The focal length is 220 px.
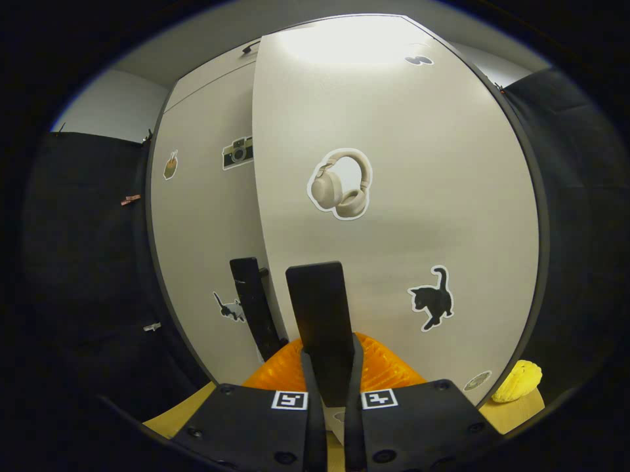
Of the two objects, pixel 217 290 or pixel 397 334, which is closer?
pixel 397 334

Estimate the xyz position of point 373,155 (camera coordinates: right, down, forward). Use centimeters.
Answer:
(3.9, -6.2, 13.0)

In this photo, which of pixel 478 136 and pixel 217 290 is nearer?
pixel 478 136

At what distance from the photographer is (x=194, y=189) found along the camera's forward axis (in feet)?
0.794

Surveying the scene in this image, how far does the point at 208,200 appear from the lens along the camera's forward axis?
238mm

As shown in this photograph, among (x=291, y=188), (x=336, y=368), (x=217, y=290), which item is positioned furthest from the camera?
(x=217, y=290)

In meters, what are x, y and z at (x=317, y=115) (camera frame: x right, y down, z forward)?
(0.000, -0.104, 0.135)

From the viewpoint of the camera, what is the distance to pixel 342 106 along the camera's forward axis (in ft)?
0.430

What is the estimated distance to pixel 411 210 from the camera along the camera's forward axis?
0.127 metres

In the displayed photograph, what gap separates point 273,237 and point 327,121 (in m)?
0.105

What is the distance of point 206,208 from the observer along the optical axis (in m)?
0.240

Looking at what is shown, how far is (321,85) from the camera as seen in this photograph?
13.3 centimetres

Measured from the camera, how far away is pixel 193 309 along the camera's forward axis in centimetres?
27.0

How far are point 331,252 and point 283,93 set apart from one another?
0.157 m

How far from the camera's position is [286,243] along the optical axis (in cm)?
14.4

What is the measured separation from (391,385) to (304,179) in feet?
0.472

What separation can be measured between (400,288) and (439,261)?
35 millimetres

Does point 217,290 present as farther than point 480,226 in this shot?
Yes

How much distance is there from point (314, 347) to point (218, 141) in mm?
273

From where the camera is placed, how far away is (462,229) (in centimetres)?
12.0

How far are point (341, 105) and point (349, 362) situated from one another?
201mm

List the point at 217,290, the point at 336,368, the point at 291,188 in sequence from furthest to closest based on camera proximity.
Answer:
1. the point at 217,290
2. the point at 291,188
3. the point at 336,368

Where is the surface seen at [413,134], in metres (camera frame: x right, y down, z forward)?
(0.068, -0.083, 0.122)
